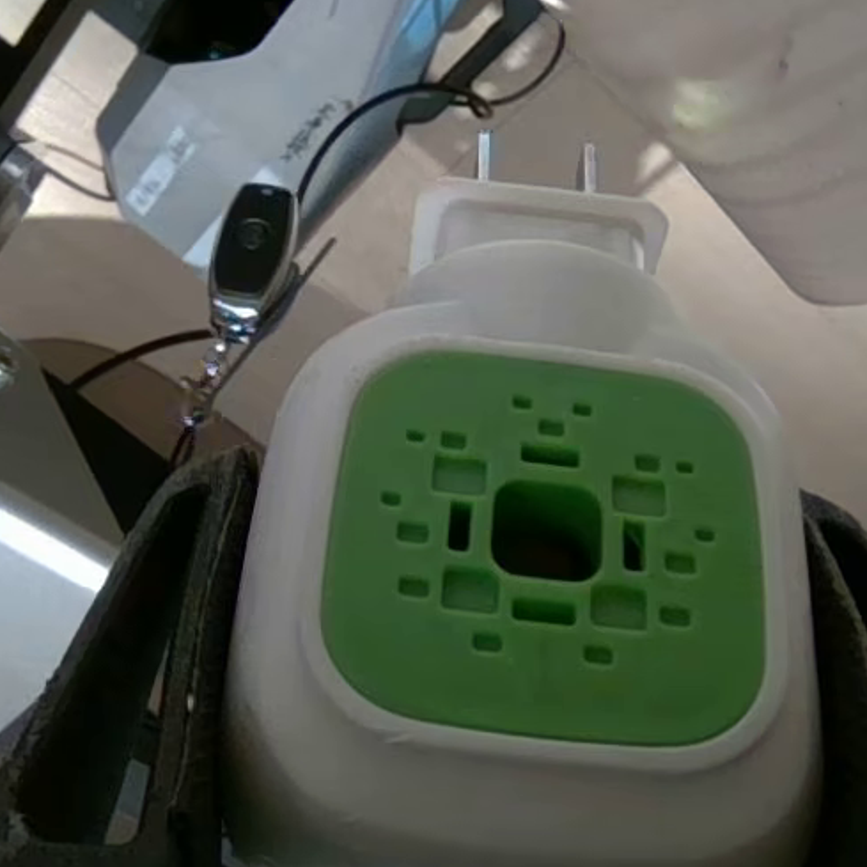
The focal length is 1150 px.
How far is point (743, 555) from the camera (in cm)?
9.7
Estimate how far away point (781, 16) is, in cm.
22.4
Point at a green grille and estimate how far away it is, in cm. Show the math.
Position in the image: (545, 612)
Edge pixels: (332, 523), (761, 576)
Span in pixels = √((761 − 332)² + (576 − 523)²) = 432 px
Actual span ≈ 3.6 cm
Depth = focal length × actual span / span in pixels = 1150 × 3.6 / 432 = 9.6 cm
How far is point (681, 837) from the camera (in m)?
0.089
